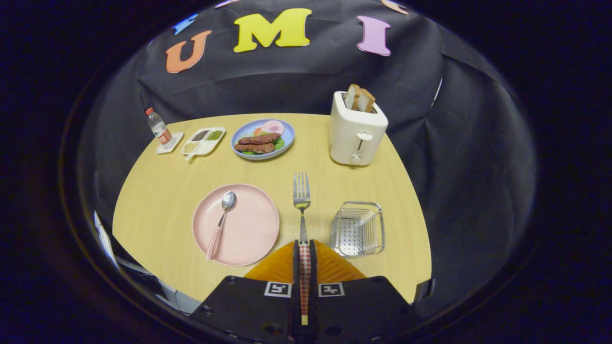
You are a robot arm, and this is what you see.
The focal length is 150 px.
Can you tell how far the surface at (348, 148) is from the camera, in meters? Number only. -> 0.375
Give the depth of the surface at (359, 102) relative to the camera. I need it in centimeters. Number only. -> 36.5
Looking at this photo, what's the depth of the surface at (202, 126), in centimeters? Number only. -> 52.9
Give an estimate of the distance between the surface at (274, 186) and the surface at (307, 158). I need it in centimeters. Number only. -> 13.7
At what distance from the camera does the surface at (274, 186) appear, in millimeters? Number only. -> 375
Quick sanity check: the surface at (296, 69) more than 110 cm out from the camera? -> Nope.
